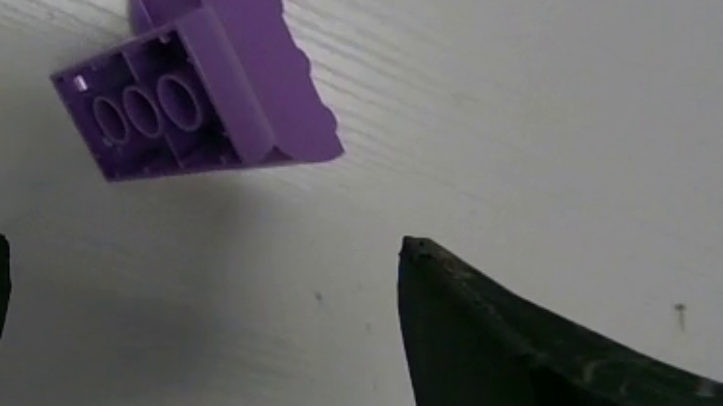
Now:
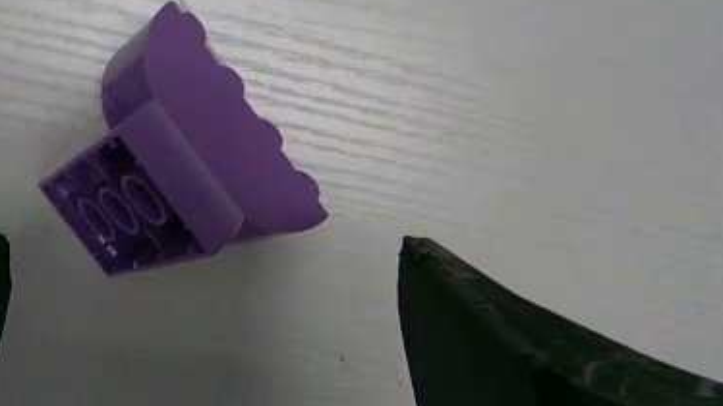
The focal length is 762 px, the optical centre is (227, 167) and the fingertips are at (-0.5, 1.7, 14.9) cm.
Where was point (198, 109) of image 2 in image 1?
[241, 22]
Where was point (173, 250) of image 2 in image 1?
[200, 157]
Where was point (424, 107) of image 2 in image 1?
[434, 63]
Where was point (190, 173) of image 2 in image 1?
[229, 79]
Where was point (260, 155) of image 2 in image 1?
[290, 79]
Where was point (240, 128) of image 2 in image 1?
[276, 49]
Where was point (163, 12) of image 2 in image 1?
out of view
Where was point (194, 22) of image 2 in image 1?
out of view
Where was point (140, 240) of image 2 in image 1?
[155, 147]
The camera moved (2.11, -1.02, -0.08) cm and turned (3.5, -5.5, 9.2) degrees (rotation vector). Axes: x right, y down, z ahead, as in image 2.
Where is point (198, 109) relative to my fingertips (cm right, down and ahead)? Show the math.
In image 1: (241, 22)
Lens distortion: small
With the camera's turn undone = (241, 22) rotated by (-3.5, 5.5, -9.2) degrees = (294, 63)
Disparity in x = 294 - 198 = 96 px
Pixels from centre = 294 - 227 = 67 px
Depth = (focal length * move right - pixels from centre * move ahead) / disparity = (762 * 2.11 - 67 * (-0.08)) / 96 = (1607.82 - (-5.36)) / 96 = 1613.18 / 96 = 16.8 cm
Right of the camera = (x - centre x) * depth / focal length = (198 - 227) * 16.8 / 762 = -0.6 cm
Down from the camera = (y - centre y) * depth / focal length = (109 - 167) * 16.8 / 762 = -1.3 cm
Offset = (right, down, depth) - fingertips = (-0.6, -1.3, 16.8) - (-0.5, 1.7, 14.9) = (-0.1, -3.0, 1.9) cm
Between the fingers? no
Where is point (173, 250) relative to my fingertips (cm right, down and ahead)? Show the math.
In image 1: (200, 157)
Lens distortion: small
With the camera's turn undone = (200, 157) rotated by (-3.5, 5.5, -9.2) degrees = (275, 202)
Disparity in x = 275 - 173 = 102 px
Pixels from centre = 275 - 227 = 48 px
Depth = (focal length * move right - pixels from centre * move ahead) / disparity = (762 * 2.11 - 48 * (-0.08)) / 102 = (1607.82 - (-3.84)) / 102 = 1611.66 / 102 = 15.8 cm
Right of the camera = (x - centre x) * depth / focal length = (173 - 227) * 15.8 / 762 = -1.1 cm
Down from the camera = (y - centre y) * depth / focal length = (250 - 167) * 15.8 / 762 = 1.7 cm
Offset = (right, down, depth) - fingertips = (-1.1, 1.7, 15.8) - (-0.5, 1.7, 14.9) = (-0.6, 0.0, 0.9) cm
Between the fingers? maybe
